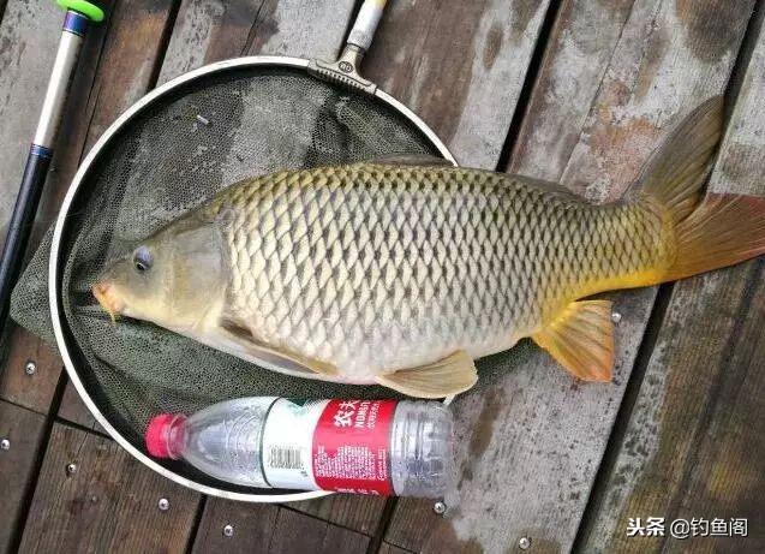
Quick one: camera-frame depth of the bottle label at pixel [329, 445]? From where the picture was taken, the bottle label at pixel [329, 445] is about 73.0 centimeters away.
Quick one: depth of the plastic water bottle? From where the picture was taken, the plastic water bottle is about 73.2 centimeters away.
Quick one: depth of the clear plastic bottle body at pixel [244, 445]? From where the picture was taken, the clear plastic bottle body at pixel [244, 445] is about 76.3 centimeters away.
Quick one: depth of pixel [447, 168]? From where the picture was taken, pixel [447, 168] is about 74.7 centimeters away.
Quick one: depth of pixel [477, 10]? From where the picture was taken, pixel [477, 10] is about 83.4 centimeters away.
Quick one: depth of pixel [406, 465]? From where the picture was taken, pixel [406, 465] is about 73.8 centimeters away.
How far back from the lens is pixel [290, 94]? Relative to the camera, pixel [290, 94] sits at a depth of 80.6 centimeters.
